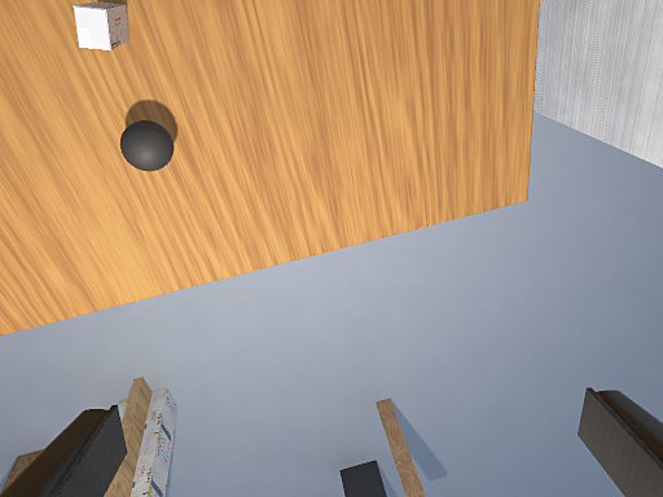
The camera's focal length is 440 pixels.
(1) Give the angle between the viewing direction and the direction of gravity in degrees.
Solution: 33 degrees
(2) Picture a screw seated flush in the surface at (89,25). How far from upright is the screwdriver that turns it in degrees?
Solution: 0 degrees
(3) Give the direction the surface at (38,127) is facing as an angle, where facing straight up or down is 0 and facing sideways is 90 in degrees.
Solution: 0 degrees
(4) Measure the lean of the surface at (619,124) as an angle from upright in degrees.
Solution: 0 degrees
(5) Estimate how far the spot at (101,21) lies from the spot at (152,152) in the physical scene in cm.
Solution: 9.3 cm
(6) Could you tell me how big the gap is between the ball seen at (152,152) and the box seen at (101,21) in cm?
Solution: 5.5 cm
